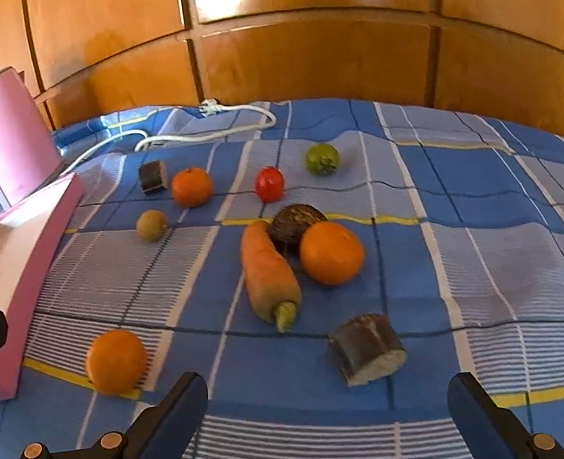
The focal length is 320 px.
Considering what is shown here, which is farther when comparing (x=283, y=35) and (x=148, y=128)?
(x=148, y=128)

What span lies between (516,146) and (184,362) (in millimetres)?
456

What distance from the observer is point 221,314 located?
0.604 ft

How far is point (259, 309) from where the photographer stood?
16.6cm

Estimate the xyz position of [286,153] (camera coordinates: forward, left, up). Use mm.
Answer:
(333, -4, 81)

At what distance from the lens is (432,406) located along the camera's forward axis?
119mm

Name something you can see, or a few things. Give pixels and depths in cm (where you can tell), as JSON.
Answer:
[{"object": "green tomato", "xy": [322, 159], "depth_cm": 28.6}, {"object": "tray", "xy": [21, 253]}, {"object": "red tomato", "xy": [269, 184], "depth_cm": 26.5}]

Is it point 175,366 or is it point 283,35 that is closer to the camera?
point 175,366

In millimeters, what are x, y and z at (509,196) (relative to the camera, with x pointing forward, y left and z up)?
(243, -213, 40)

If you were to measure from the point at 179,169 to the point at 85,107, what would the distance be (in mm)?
393

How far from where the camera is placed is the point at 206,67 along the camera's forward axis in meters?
0.476

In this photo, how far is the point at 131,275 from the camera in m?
0.225

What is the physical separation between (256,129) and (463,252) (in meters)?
0.295

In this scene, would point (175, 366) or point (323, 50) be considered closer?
point (175, 366)

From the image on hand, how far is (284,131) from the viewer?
0.397 meters

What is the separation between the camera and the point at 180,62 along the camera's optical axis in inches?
18.54

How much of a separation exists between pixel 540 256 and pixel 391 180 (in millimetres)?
147

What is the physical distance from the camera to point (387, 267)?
0.647 feet
